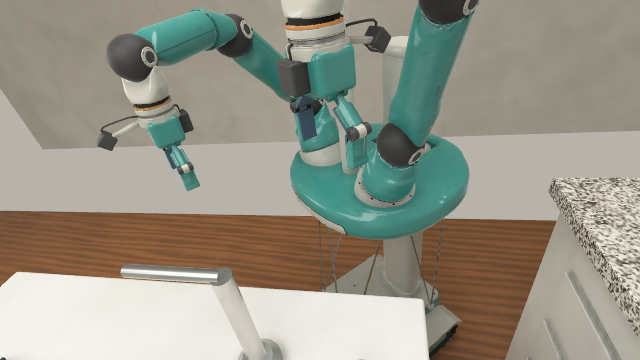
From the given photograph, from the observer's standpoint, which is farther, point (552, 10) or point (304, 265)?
point (552, 10)

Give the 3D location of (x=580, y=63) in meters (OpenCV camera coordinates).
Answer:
(1.899, -0.849, 2.425)

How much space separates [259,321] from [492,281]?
4.648ft

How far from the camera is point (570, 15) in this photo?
2267mm

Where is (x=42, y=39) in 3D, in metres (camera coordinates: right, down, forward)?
(-2.541, -1.287, 3.046)

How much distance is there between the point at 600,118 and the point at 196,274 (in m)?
3.265

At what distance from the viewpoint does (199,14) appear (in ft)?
2.113

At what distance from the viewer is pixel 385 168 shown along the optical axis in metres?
0.793

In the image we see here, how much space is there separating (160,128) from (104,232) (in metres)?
2.346

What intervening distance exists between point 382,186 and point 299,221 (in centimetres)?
152.3

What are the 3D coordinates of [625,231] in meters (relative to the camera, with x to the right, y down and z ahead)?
(0.662, 0.112, 0.720)

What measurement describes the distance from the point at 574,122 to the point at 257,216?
8.579ft

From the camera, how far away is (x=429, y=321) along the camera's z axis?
4.632 feet

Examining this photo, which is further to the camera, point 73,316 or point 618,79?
point 618,79

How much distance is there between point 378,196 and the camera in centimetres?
82.8

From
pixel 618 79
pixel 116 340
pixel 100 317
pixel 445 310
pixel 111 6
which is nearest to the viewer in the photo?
pixel 116 340

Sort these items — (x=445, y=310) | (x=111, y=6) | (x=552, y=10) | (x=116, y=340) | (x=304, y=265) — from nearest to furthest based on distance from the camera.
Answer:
(x=116, y=340), (x=445, y=310), (x=304, y=265), (x=552, y=10), (x=111, y=6)

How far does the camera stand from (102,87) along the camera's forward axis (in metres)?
3.240

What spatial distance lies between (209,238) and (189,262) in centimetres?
21.4

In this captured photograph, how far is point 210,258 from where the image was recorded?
209.4 centimetres

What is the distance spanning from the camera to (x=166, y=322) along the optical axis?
0.769 meters

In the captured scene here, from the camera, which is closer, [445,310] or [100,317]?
[100,317]

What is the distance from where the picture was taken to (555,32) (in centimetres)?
233.9
